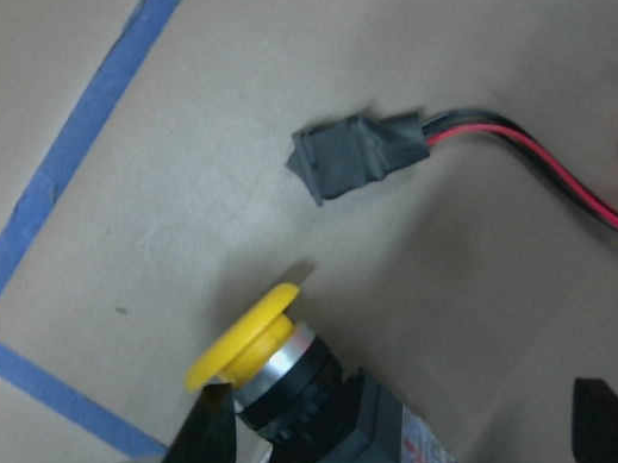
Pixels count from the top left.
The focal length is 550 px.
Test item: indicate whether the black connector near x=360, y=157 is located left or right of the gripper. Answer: left
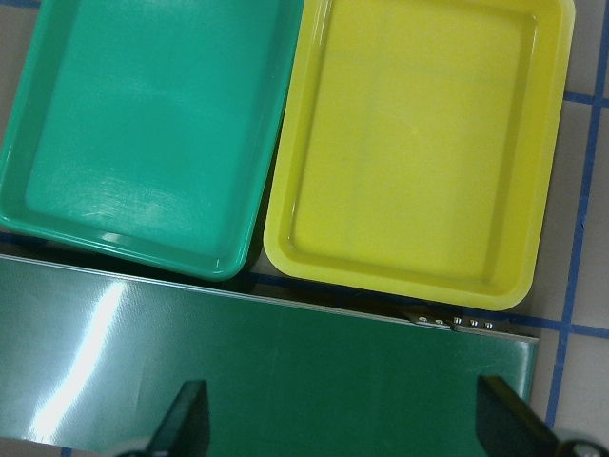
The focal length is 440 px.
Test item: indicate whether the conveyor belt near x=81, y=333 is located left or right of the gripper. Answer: left
